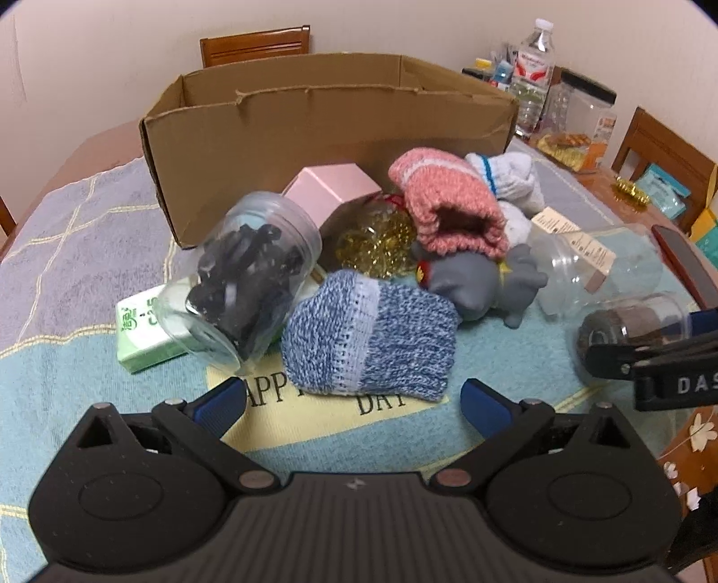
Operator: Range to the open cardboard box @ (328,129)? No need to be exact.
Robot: I'd say 20 cm.
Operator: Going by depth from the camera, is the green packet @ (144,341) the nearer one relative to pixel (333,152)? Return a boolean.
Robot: true
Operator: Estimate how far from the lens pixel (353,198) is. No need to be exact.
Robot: Depth: 17 cm.
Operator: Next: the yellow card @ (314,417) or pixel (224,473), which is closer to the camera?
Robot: The nearer one is pixel (224,473).
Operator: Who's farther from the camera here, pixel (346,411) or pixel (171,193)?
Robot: Pixel (171,193), I'd say.
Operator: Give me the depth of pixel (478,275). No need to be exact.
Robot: The depth is 17 cm.
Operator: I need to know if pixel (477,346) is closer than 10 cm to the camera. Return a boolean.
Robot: false
